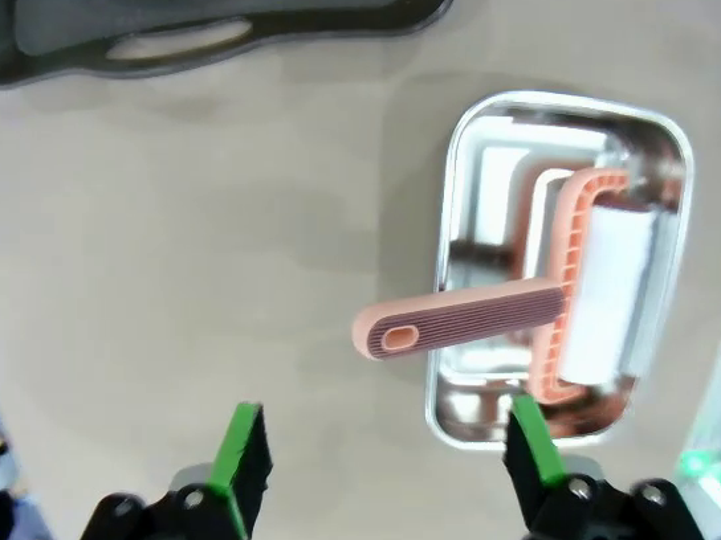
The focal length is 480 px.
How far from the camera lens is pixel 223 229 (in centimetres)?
26.9

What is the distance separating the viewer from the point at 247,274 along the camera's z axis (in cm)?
27.7

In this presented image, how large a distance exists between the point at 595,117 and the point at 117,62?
257 mm

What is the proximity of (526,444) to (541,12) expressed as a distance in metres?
0.22

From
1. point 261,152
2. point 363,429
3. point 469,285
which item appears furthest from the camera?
point 363,429

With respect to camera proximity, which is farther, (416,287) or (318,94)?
(416,287)

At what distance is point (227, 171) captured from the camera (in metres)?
0.26

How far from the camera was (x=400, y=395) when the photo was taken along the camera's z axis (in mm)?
303

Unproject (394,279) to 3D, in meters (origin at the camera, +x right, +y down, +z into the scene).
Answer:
(0.019, 0.006, 0.278)

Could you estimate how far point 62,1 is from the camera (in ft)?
0.73

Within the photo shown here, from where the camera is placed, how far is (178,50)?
0.772 feet

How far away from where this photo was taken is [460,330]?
0.21 meters

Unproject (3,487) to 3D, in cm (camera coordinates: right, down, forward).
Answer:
(-139.3, 82.3, 135.5)

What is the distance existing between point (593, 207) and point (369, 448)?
0.21 metres

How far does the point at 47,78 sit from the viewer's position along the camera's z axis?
21.7 centimetres

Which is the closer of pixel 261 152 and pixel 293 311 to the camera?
pixel 261 152

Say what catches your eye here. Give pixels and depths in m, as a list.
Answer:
- roller [487,324]: 0.214 m

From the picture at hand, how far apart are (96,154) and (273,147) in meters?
0.11
